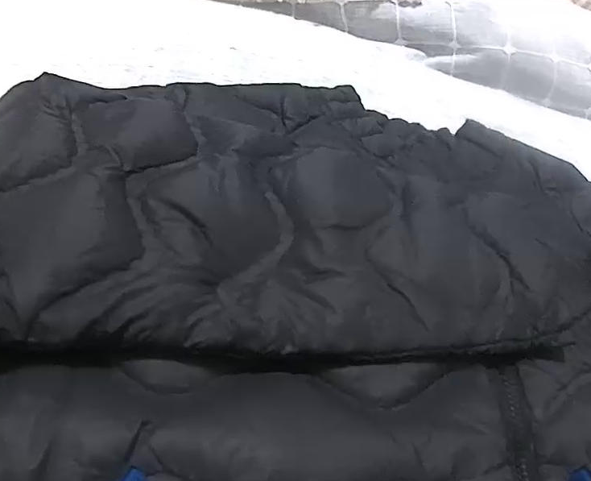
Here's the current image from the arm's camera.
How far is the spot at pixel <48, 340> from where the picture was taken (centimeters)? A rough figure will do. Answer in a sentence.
Relative to the camera, the spot at pixel <48, 340> sits at a depth of 15 centimeters.

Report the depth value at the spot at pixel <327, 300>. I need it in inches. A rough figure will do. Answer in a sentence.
The spot at pixel <327, 300> lies at roughly 8 inches from the camera.

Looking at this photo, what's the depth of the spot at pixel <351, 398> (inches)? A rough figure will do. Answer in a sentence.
The distance from the camera to the spot at pixel <351, 398> is 7 inches.

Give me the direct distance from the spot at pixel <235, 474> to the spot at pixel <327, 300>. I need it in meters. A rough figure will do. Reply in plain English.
Straight-line distance, the spot at pixel <235, 474> to the spot at pixel <327, 300>: 0.08 meters.

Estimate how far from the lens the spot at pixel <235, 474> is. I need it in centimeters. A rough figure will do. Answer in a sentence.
The estimated depth of the spot at pixel <235, 474> from the camera is 15 centimeters.

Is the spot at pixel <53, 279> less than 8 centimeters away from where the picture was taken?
no

